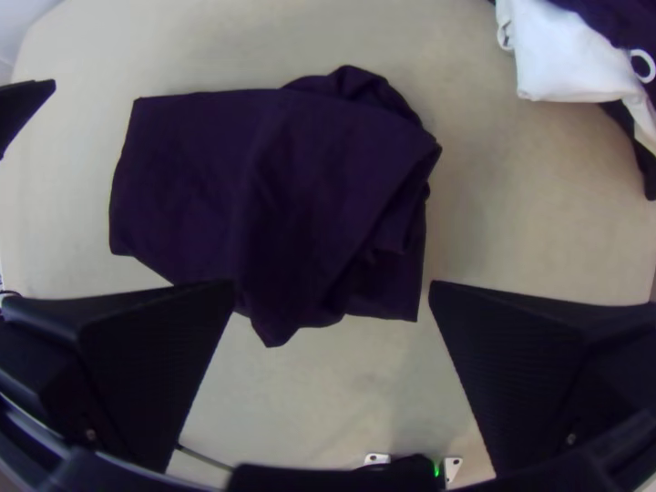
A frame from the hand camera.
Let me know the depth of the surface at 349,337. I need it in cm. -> 28.6
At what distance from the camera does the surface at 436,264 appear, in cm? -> 25.9
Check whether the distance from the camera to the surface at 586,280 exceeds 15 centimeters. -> yes
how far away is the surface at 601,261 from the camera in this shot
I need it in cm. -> 22.3
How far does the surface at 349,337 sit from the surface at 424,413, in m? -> 0.122
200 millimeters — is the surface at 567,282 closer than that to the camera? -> no
